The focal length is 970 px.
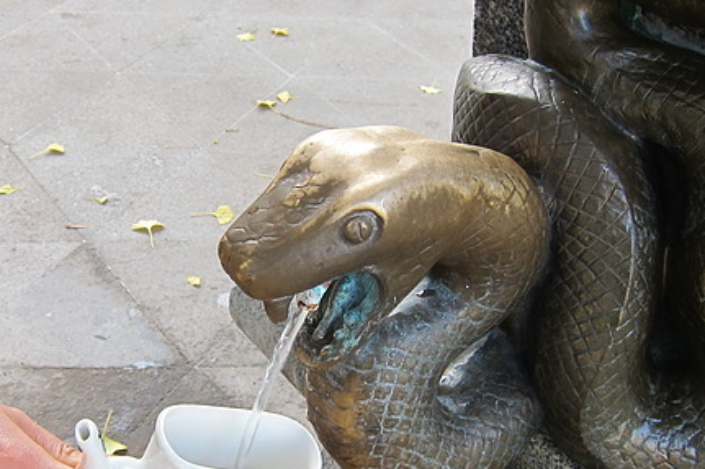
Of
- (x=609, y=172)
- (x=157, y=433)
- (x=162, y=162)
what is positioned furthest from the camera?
(x=162, y=162)

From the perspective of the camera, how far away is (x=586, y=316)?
3.86 feet

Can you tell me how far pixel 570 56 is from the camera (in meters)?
1.23

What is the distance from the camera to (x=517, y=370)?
1.32 meters

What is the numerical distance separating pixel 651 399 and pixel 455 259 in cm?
37

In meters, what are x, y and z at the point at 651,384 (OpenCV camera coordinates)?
(0.39, 0.20, 1.28)

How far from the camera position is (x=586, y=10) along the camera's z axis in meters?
1.20

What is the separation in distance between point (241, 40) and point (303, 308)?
10.7 feet

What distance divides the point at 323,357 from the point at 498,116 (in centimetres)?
37

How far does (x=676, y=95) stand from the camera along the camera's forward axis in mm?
1141

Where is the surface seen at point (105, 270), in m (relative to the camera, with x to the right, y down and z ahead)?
(-0.73, 0.11, 2.86)

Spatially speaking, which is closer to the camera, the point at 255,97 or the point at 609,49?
the point at 609,49

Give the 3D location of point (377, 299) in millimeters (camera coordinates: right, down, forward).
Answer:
(26, 70, 1032)

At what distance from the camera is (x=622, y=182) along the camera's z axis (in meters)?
1.14

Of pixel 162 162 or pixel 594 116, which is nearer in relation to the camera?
pixel 594 116

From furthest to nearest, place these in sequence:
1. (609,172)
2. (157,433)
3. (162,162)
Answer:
(162,162) > (609,172) > (157,433)

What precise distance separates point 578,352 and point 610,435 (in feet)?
0.43

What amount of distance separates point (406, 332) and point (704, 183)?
385 mm

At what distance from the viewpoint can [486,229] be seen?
1049 millimetres

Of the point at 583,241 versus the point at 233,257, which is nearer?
the point at 233,257

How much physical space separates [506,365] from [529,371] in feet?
0.10

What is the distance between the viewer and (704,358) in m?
1.26

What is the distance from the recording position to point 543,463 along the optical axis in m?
1.46
